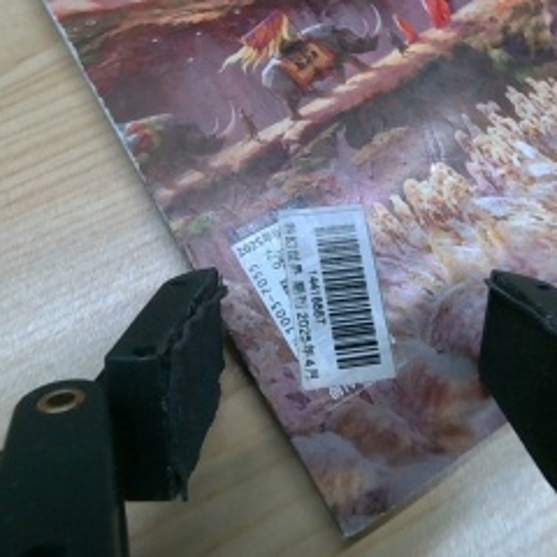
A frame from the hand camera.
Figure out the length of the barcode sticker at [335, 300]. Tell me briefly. 39 mm or so.
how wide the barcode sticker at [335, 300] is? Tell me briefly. Close to 19 mm.
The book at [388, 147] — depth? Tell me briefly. Roughly 122 mm from the viewpoint.
